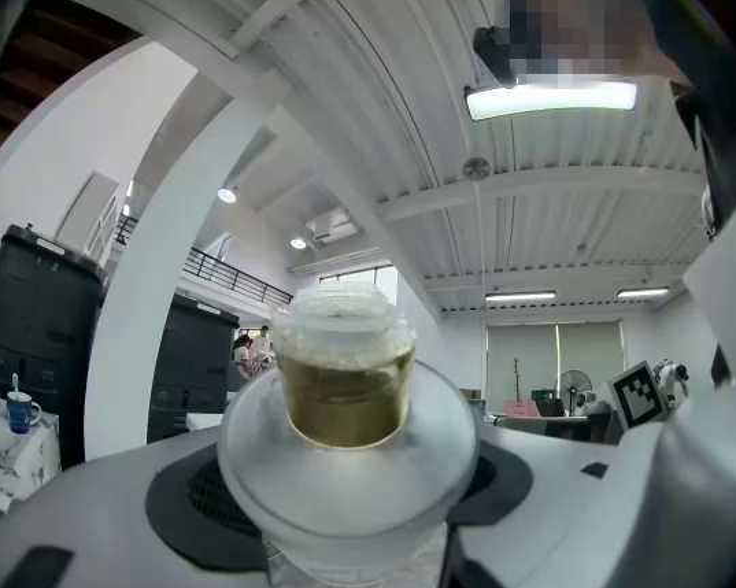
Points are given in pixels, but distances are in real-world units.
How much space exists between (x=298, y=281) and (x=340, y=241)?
98.44 inches

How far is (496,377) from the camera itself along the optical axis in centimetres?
414.7

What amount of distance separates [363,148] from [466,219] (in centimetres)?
139.3

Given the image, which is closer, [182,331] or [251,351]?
[182,331]

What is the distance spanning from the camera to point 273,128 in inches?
47.62

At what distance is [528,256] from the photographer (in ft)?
8.701

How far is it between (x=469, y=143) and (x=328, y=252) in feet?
20.692

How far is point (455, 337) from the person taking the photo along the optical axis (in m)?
4.815

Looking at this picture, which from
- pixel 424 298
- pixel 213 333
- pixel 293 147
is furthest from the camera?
pixel 424 298

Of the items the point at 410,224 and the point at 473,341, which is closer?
the point at 410,224

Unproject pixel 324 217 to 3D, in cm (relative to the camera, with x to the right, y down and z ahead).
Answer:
(-130.2, -236.8, 611.4)

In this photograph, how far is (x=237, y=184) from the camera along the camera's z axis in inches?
209.02

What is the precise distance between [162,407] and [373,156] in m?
2.259

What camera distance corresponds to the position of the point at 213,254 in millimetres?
5493

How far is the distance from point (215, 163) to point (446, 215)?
7.205ft

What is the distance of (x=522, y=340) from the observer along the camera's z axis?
4208 millimetres

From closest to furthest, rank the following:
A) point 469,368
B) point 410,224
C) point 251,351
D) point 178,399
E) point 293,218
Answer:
point 178,399 → point 410,224 → point 251,351 → point 469,368 → point 293,218

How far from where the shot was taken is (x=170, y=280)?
20.20 inches

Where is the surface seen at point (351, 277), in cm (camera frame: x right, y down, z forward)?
(-56.5, -57.7, 718.0)

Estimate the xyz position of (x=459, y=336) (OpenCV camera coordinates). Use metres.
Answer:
(2.240, 0.995, 4.794)

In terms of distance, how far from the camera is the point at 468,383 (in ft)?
14.042

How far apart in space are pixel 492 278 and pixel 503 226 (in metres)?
1.193
